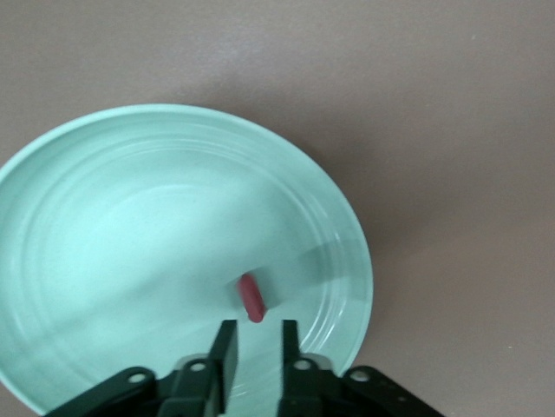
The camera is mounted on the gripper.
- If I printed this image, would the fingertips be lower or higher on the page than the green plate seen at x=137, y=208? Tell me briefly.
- The fingertips are lower in the image.
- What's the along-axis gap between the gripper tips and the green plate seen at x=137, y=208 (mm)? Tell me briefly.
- 10mm in the pointing direction.
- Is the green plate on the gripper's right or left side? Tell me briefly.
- Confirmed: left.
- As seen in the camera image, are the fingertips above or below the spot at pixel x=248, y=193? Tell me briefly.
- The fingertips appear below the spot at pixel x=248, y=193 in the camera image.
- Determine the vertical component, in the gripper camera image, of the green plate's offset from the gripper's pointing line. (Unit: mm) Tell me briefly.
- Around 63mm up, I think.
